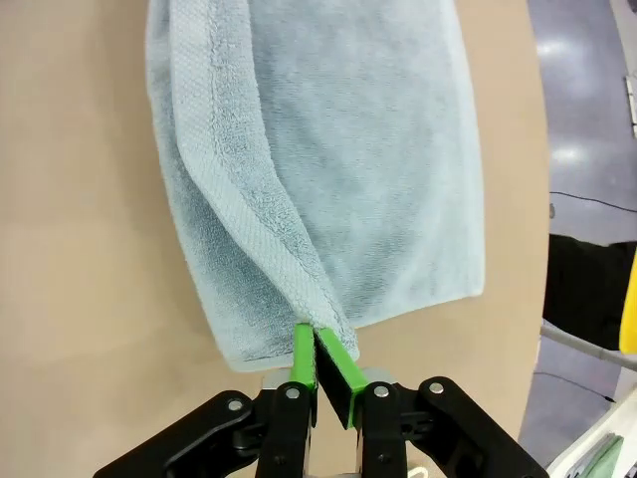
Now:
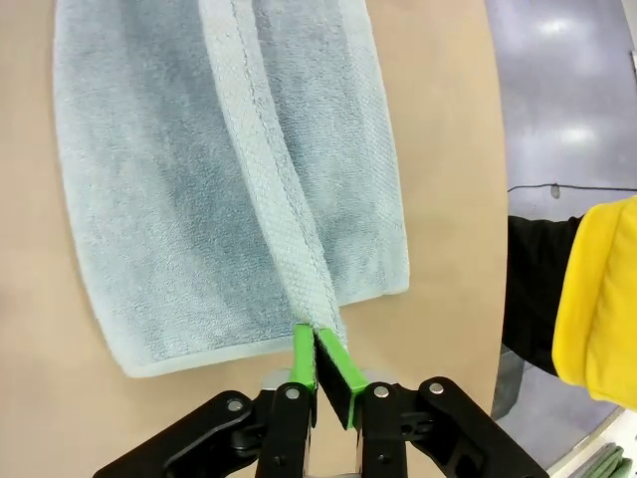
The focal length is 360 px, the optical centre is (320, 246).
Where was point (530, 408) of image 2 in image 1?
[524, 416]
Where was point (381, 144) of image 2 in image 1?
[473, 184]
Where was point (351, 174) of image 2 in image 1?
[455, 206]
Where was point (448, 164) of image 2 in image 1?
[511, 199]
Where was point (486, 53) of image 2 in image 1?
[535, 113]
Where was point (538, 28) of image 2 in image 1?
[538, 55]
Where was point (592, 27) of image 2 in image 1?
[587, 53]
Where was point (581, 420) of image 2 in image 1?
[571, 429]
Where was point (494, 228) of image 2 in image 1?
[536, 246]
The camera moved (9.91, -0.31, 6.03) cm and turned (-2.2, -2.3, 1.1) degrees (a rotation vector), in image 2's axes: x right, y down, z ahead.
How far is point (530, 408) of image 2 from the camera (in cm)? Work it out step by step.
Match in image 1: (524, 416)
Lens distortion: too large to triangulate
Depth by eye ~ 165.3 cm
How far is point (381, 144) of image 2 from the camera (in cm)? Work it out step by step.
Match in image 1: (473, 184)
Lens distortion: too large to triangulate
Depth by eye ~ 21.0 cm
